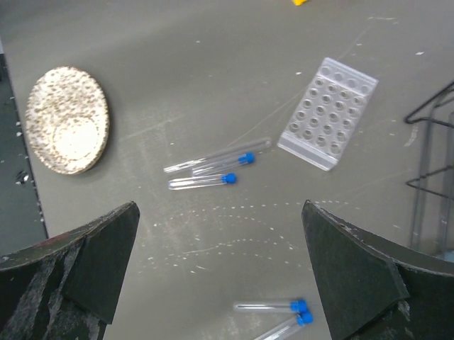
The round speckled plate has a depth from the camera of 39.0 centimetres.
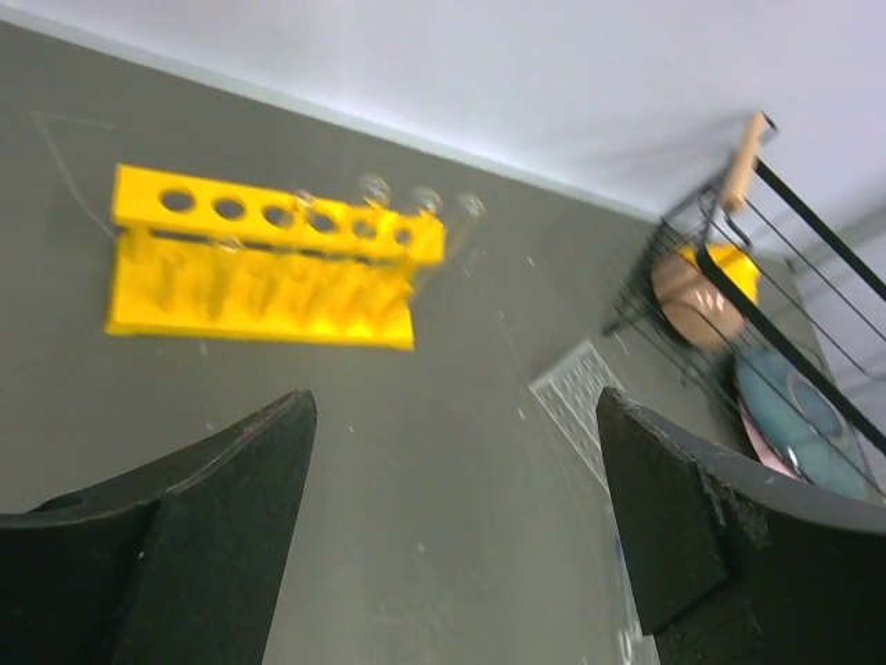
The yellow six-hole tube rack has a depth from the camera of 42.9 centimetres.
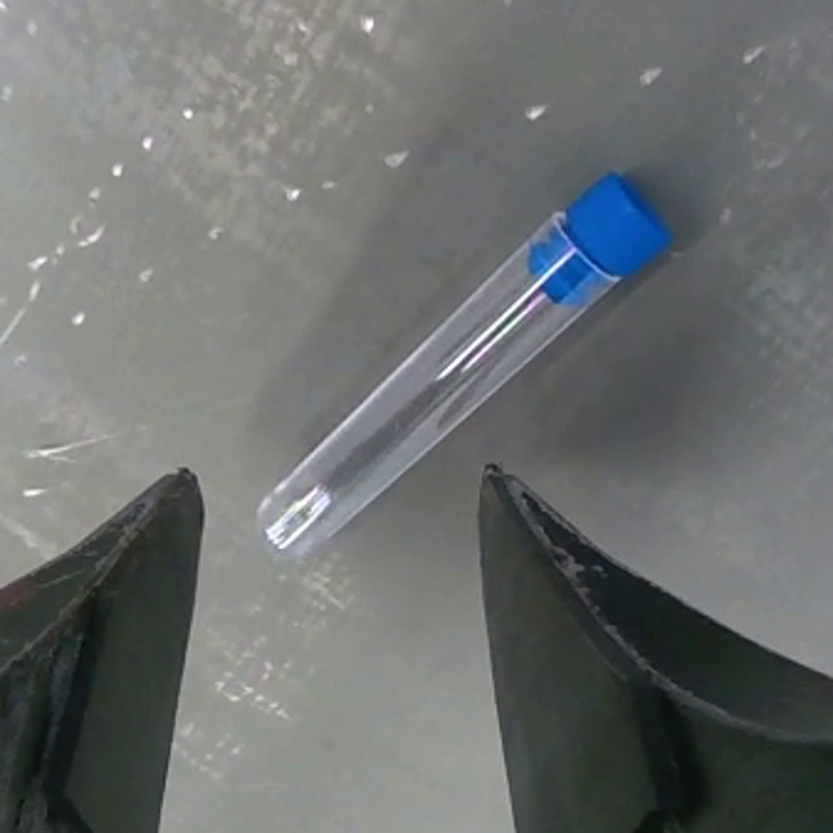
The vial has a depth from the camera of 15.4 centimetres.
